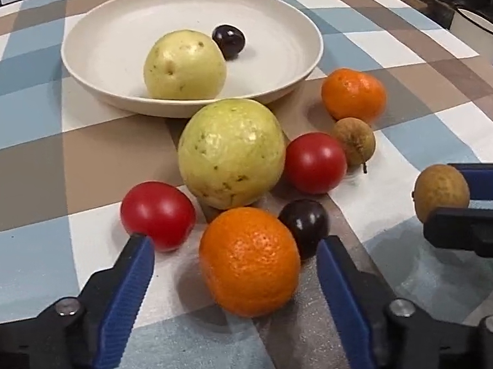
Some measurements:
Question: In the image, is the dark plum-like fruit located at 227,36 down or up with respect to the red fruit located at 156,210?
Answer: Up.

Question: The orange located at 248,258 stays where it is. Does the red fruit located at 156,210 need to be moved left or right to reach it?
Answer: Right.

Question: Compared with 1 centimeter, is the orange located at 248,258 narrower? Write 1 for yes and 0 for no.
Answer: 0

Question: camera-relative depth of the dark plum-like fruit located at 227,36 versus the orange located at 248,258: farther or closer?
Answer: Farther.

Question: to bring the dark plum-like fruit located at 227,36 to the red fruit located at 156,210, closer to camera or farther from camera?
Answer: Closer.

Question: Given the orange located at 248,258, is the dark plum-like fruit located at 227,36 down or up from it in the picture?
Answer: Up.

